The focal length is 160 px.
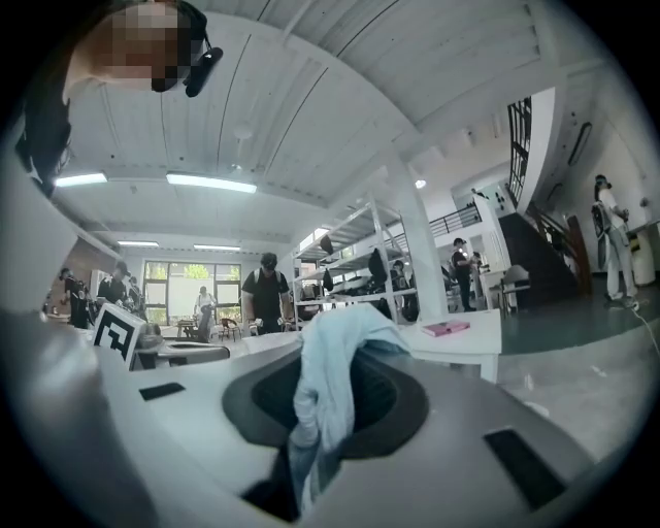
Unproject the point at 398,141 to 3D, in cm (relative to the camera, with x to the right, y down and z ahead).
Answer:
(85.7, -161.8, 161.9)

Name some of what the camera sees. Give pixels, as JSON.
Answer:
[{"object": "cloth", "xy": [328, 384]}]

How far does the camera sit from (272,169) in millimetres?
1977

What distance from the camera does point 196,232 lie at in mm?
2910

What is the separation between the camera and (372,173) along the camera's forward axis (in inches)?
78.56

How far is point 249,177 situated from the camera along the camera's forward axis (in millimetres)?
2019

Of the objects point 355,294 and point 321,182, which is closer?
point 355,294

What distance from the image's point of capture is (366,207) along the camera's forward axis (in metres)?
1.437

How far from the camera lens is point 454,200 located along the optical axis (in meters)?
5.935

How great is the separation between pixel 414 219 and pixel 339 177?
4.897 ft

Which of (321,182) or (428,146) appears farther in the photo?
(321,182)

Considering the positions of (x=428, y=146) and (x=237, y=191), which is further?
(x=237, y=191)

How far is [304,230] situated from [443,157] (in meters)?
6.197

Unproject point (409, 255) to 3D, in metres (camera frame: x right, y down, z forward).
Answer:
(0.811, -0.111, 1.536)

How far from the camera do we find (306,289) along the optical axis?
20.828 ft

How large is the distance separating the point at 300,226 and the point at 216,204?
2006mm

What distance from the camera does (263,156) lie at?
1.710 m

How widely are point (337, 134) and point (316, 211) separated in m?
1.771
